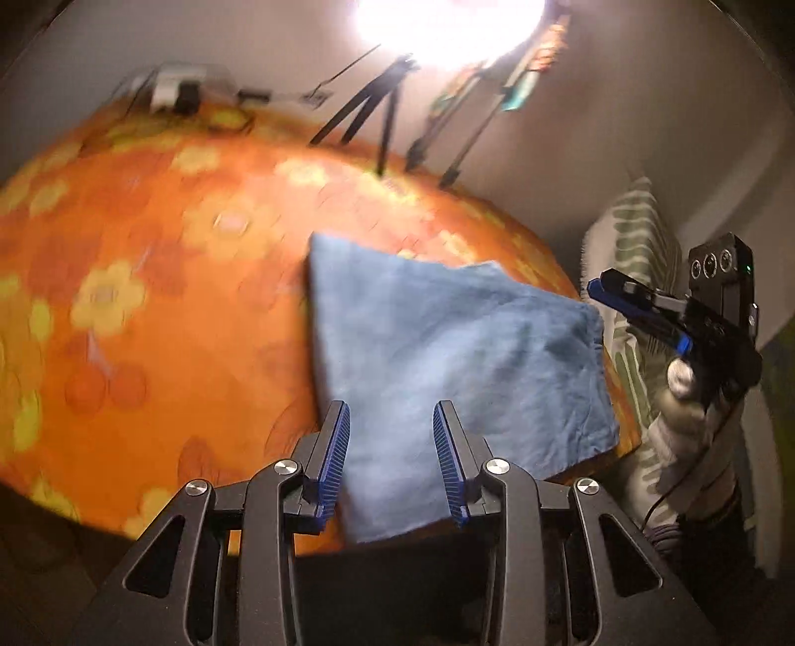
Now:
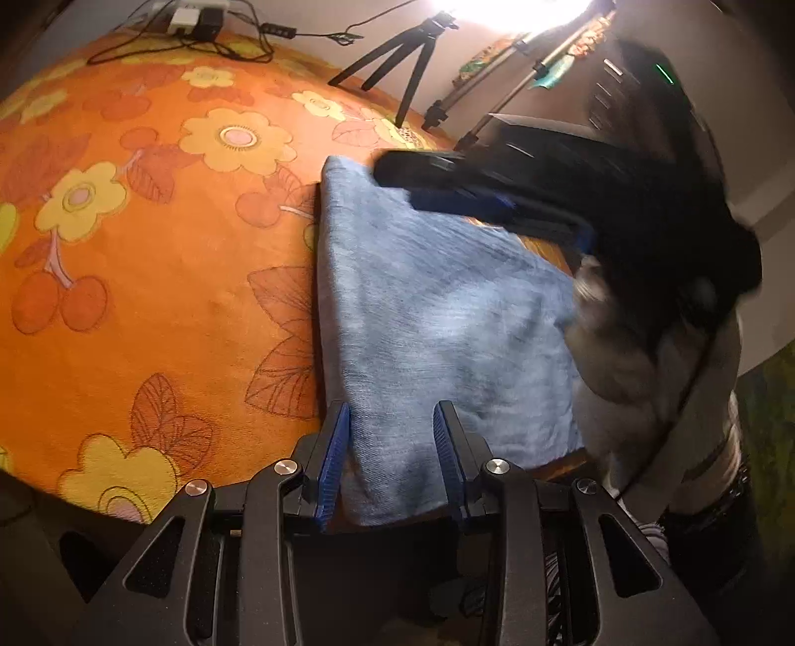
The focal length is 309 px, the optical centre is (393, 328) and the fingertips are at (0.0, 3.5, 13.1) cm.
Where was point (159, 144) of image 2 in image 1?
[164, 240]
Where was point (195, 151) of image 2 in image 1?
[196, 244]
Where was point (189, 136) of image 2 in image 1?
[188, 229]
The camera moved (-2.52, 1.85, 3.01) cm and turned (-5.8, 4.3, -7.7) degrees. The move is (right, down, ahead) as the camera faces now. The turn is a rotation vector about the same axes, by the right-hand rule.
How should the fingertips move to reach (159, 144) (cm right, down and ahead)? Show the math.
In image 1: (164, 240)
Lens distortion: too large to triangulate
Estimated depth ≈ 16.2 cm
Right of the camera ≈ -19.1 cm
Down from the camera ≈ -15.0 cm
Offset = (right, down, depth) − fingertips = (-19.1, -15.0, 16.2) − (0.0, 3.5, 13.1) = (-19.1, -18.5, 3.1) cm
Is that point where the fingertips would close? no
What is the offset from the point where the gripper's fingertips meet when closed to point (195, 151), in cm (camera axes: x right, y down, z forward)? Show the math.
In image 1: (196, 244)
Lens distortion: too large to triangulate
Estimated depth ≈ 18.1 cm
Right of the camera ≈ -16.1 cm
Down from the camera ≈ -14.3 cm
Offset = (right, down, depth) − fingertips = (-16.1, -14.3, 18.1) − (0.0, 3.5, 13.1) = (-16.1, -17.8, 5.0) cm
Is that point where the fingertips would close? no
